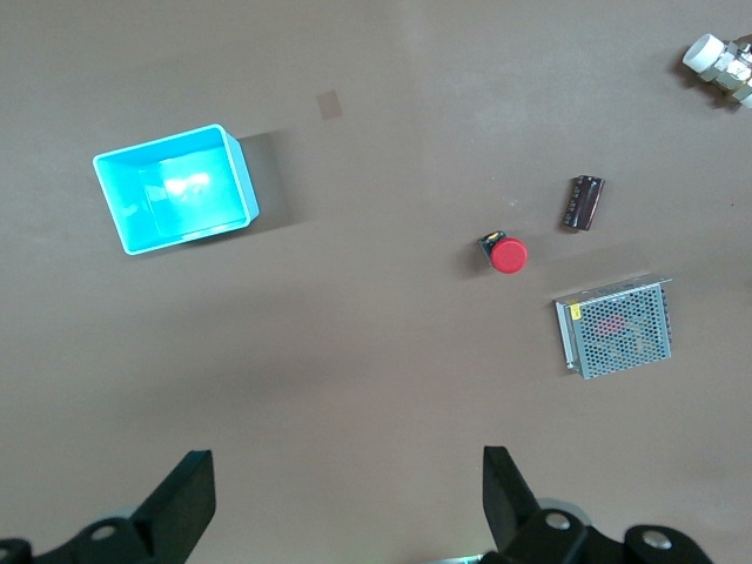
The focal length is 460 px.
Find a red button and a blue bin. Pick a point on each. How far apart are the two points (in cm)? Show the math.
Red button: pixel (510, 252), depth ≈ 48.6 cm
Blue bin: pixel (179, 188), depth ≈ 54.8 cm
Difference in the image plane ≈ 39.1 cm
Depth difference = 54.8 - 48.6 = 6.2 cm
Total distance = √(difference in the image plane² + depth difference²) = √(39.1² + 6.2²) = 39.6 cm
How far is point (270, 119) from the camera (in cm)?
53.1
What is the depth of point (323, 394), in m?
0.603
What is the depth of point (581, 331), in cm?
54.5
